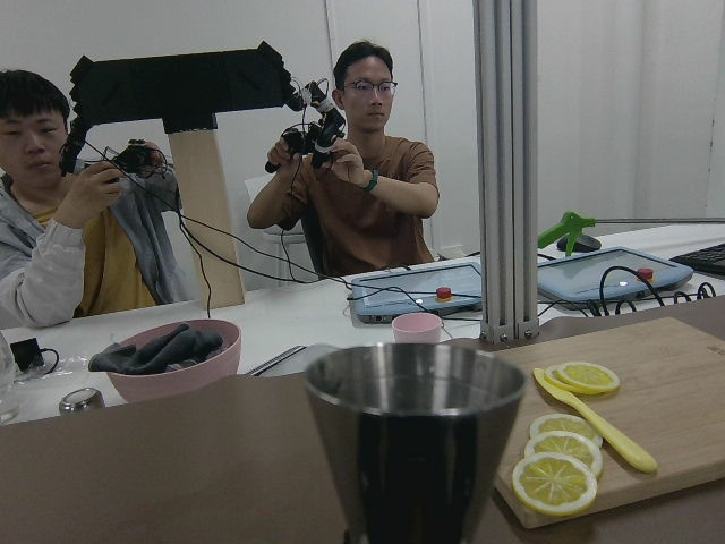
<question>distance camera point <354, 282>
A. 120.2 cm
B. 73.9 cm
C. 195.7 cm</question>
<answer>A</answer>
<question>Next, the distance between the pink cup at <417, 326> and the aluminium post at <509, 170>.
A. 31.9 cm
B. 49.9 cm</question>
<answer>A</answer>
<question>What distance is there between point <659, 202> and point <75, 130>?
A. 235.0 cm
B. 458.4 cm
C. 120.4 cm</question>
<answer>A</answer>
